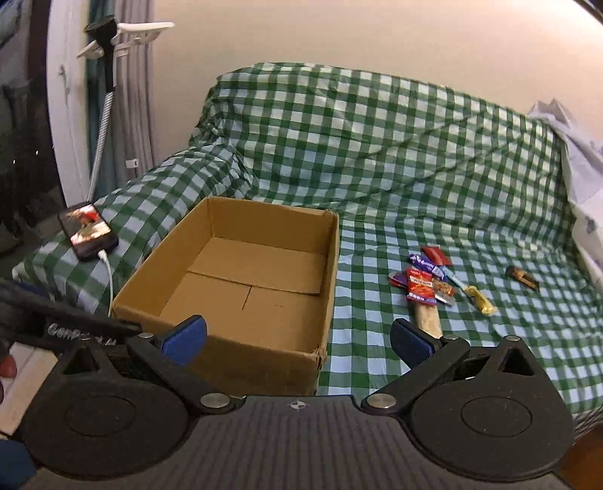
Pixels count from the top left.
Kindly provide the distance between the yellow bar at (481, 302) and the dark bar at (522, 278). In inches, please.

Approx. 9.4 in

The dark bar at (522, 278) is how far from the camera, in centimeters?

Approx. 57.9 cm

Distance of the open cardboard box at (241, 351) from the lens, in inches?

Approx. 11.4 in

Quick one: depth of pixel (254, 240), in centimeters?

Approx. 60.9 cm

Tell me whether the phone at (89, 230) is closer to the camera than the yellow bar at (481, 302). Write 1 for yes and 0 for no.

1

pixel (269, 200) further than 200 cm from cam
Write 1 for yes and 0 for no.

0

